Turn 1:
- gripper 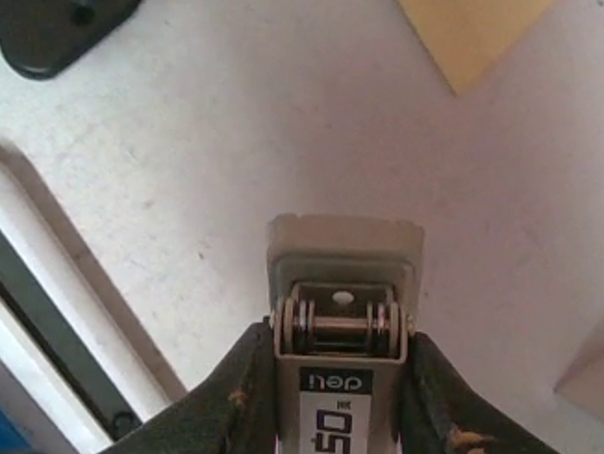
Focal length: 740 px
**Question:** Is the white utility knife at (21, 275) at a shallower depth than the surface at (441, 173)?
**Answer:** yes

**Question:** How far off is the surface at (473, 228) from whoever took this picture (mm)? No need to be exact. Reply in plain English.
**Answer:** From the viewpoint of this photo, the surface at (473, 228) is 256 mm away.

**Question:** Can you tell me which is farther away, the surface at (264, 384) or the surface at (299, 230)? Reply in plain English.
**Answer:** Between the surface at (264, 384) and the surface at (299, 230), the object deeper in the scene is the surface at (299, 230).

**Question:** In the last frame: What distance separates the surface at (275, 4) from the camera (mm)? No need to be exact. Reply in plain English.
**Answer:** Along the camera's viewing axis, the surface at (275, 4) is 200 mm out.

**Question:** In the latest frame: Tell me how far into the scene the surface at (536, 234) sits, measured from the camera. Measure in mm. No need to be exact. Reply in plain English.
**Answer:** From where the picture was taken, the surface at (536, 234) is about 271 mm away.

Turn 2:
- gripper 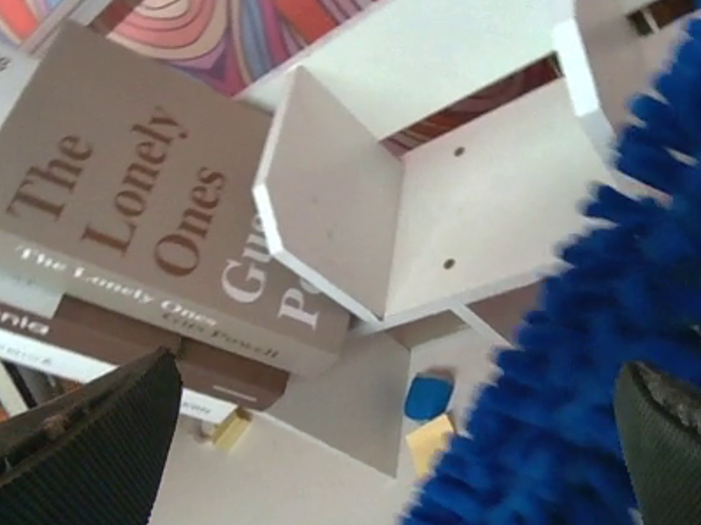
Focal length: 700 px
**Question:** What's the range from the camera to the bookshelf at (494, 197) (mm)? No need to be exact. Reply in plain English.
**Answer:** The camera's distance to the bookshelf at (494, 197) comes out to 432 mm.

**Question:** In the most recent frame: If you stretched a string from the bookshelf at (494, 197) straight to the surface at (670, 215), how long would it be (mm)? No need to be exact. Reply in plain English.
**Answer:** The distance of the bookshelf at (494, 197) from the surface at (670, 215) is about 249 mm.

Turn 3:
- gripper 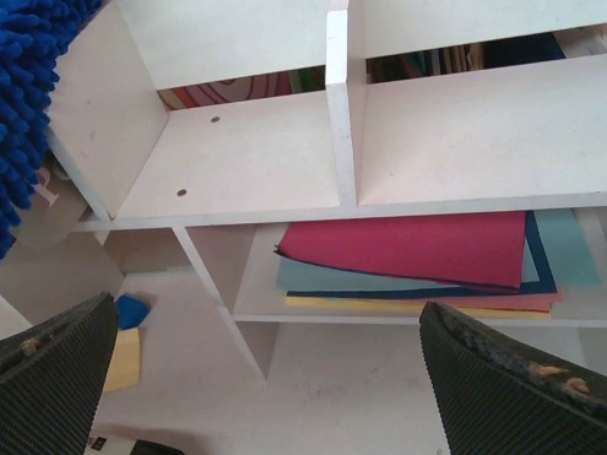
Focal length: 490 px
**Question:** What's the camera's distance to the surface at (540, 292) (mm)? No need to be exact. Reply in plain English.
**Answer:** Looking through the camera, the surface at (540, 292) is about 378 mm away.

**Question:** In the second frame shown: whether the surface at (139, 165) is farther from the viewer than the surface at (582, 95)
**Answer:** yes

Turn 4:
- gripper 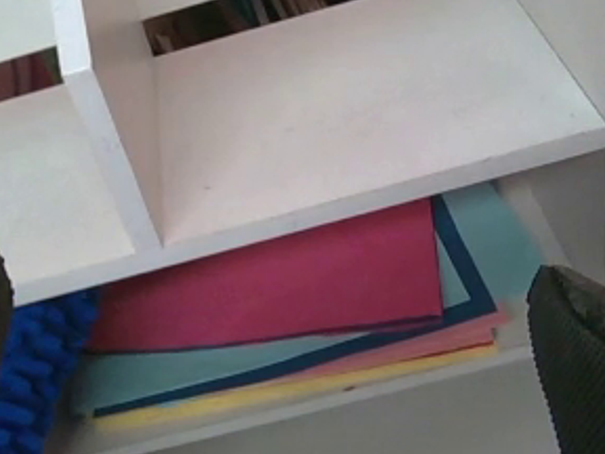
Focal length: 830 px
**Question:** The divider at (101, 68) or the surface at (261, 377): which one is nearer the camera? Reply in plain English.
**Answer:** In the depth comparison of the divider at (101, 68) and the surface at (261, 377), the closer one is the divider at (101, 68).

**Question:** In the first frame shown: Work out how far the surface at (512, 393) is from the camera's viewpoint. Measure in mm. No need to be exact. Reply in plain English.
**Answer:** Along the camera's viewing axis, the surface at (512, 393) is 292 mm out.

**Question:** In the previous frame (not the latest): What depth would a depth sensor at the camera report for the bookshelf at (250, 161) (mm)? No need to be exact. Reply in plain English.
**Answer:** From where the picture was taken, the bookshelf at (250, 161) is about 373 mm away.

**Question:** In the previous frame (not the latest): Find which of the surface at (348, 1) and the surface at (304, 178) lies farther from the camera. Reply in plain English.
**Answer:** As for the surface at (348, 1) and the surface at (304, 178), the farther away is the surface at (304, 178).

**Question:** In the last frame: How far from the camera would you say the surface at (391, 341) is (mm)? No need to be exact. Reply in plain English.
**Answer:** The estimated depth of the surface at (391, 341) from the camera is 422 mm.

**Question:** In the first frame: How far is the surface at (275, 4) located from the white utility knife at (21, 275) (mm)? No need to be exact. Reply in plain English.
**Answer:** The segment joining the surface at (275, 4) and the white utility knife at (21, 275) has a length of 95 mm.

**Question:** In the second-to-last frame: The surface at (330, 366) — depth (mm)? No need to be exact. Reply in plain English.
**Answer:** The z-distance from the camera to the surface at (330, 366) is 514 mm.

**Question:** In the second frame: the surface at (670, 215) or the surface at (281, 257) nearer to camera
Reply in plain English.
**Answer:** From the camera's viewpoint, the closer of the surface at (670, 215) and the surface at (281, 257) is the surface at (670, 215).

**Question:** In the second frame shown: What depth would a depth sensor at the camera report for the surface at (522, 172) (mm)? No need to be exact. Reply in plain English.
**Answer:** The z-distance from the camera to the surface at (522, 172) is 425 mm.

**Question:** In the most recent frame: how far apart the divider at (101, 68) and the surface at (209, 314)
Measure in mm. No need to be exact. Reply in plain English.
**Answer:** The distance from the divider at (101, 68) to the surface at (209, 314) is 187 mm.

